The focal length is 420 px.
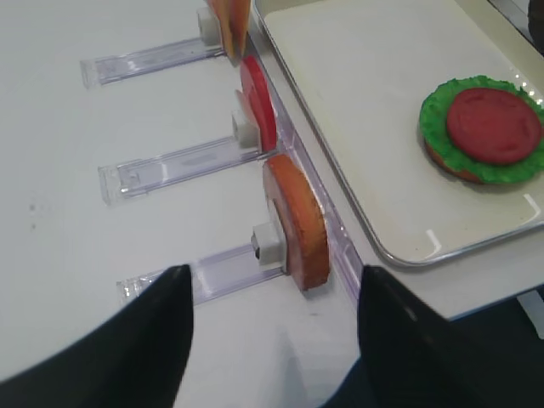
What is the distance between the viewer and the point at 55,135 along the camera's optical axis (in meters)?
0.41

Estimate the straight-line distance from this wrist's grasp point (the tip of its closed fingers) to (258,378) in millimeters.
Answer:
201

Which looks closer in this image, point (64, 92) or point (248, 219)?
point (248, 219)

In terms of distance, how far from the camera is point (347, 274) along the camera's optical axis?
1.081 ft

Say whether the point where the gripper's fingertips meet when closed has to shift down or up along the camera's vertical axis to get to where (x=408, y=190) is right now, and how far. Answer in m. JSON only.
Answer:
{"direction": "up", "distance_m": 0.024}

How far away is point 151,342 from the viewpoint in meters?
0.09

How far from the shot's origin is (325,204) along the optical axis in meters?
0.36

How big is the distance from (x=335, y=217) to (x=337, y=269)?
0.05 meters

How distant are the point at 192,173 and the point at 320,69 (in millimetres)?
183

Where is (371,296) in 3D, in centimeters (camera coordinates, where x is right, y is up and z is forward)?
(2.5, -2.8, 10.5)

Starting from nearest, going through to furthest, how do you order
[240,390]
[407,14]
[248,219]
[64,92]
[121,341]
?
1. [121,341]
2. [240,390]
3. [248,219]
4. [64,92]
5. [407,14]

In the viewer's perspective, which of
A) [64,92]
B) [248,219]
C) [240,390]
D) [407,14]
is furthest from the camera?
[407,14]

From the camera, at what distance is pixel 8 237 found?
1.156 ft

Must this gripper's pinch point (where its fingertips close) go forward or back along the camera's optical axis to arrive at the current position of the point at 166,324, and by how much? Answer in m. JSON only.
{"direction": "back", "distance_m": 0.027}

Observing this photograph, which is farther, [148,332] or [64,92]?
[64,92]

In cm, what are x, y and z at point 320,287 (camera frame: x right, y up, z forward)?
(3.7, -8.0, 32.6)

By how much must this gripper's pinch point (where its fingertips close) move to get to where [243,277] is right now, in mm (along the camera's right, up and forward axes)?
(-24, -45, 209)

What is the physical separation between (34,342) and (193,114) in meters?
0.24

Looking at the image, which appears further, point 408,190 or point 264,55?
point 264,55

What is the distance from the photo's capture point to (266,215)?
14.20 inches

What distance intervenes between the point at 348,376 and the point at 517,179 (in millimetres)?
213

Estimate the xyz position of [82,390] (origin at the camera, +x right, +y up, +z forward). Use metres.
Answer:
(-0.028, -0.030, 0.062)

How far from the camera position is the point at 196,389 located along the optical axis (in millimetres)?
289

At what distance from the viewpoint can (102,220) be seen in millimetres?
360

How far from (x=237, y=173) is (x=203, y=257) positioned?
86 millimetres

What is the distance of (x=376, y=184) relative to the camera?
37.5 cm

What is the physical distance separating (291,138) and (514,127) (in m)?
0.20
